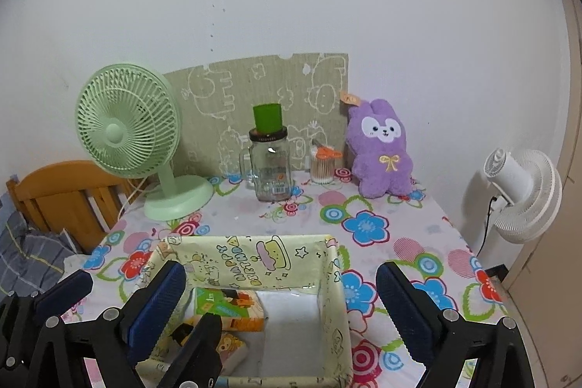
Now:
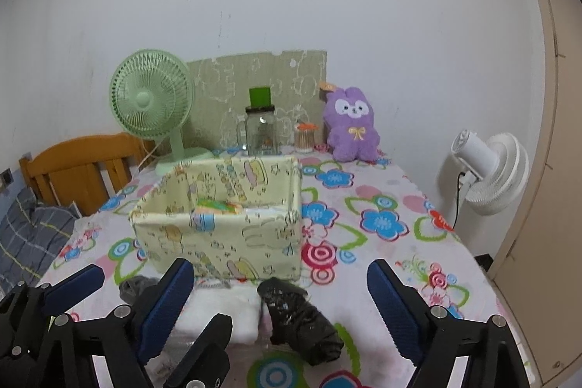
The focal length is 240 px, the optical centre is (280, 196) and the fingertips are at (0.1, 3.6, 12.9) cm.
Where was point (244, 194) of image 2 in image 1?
[258, 279]
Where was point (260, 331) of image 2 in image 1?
out of view
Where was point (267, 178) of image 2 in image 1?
[290, 262]
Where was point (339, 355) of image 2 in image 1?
out of view
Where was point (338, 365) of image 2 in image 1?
out of view
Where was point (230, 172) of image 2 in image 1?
[237, 254]
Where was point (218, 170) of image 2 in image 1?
[220, 252]
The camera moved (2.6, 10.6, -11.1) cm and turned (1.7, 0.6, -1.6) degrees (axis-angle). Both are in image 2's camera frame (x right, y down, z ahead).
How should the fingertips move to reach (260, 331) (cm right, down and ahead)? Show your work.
In image 1: out of view, so can't triangulate
Depth by eye ≈ 21.3 cm
Right of the camera ≈ -2.0 cm
Down from the camera ≈ 13.5 cm
From the fingertips = (right, down, depth) - fingertips = (-2.0, 13.5, 21.3) - (0.1, 3.6, 12.9) = (-2.1, 9.9, 8.4) cm
Would the fingertips close on that exact spot? no
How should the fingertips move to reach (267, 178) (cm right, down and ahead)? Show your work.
In image 1: (290, 262)
Lens distortion: small
Without the rotation = (290, 262) rotated by (-1.7, -0.6, 1.6) degrees = (286, 270)
Parallax in y = 270 - 178 = 92 px
Pixels from centre = 270 - 196 = 74 px
Depth = (focal length × move down - pixels from centre × move ahead) / parallax = (240 × 10.6 - 74 × (-11.1)) / 92 = (2544 - (-821.4)) / 92 = 3365.4 / 92 = 36.6 cm
Right of the camera = (x - centre x) × depth / focal length = (267 - 280) × 36.6 / 240 = -2.0 cm
Down from the camera = (y - centre y) × depth / focal length = (178 - 196) × 36.6 / 240 = -2.7 cm
From the fingertips = (right, down, depth) - fingertips = (-2.0, -2.7, 36.6) - (0.1, 3.6, 12.9) = (-2.1, -6.3, 23.7) cm
Would the fingertips close on that exact spot? no
